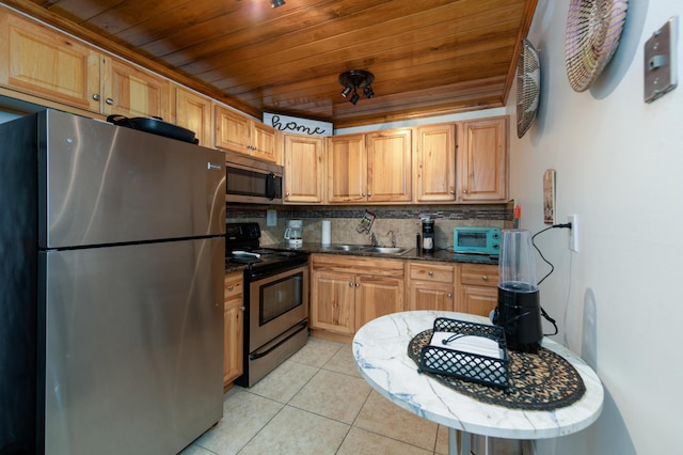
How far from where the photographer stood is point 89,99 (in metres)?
1.53

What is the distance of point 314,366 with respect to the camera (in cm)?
238

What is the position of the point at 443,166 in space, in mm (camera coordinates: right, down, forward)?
(986, -594, 2686)

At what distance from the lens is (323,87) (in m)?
2.46

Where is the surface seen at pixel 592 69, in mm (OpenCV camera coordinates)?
(667, -417, 736)

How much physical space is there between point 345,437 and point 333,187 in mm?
2258

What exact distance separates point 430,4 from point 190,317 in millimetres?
2126

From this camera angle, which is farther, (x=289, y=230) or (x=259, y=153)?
(x=289, y=230)

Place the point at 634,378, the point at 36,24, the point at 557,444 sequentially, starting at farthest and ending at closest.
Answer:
the point at 36,24 > the point at 557,444 > the point at 634,378

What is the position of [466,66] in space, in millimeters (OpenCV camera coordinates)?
(956, -1224, 2115)

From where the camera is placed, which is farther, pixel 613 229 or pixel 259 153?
pixel 259 153

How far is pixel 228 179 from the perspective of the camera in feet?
7.40

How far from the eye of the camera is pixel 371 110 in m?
2.96

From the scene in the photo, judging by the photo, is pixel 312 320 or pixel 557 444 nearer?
pixel 557 444

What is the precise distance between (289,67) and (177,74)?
2.88 ft

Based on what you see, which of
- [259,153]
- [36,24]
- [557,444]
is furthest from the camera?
[259,153]

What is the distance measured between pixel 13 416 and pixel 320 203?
8.24ft

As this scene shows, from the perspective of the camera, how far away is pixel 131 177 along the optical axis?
1.22m

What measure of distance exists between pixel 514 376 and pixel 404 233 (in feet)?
7.93

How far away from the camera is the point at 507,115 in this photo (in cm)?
247

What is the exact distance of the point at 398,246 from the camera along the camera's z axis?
10.2 ft

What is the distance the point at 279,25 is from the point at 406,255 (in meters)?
1.97

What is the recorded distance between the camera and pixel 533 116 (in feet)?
4.66
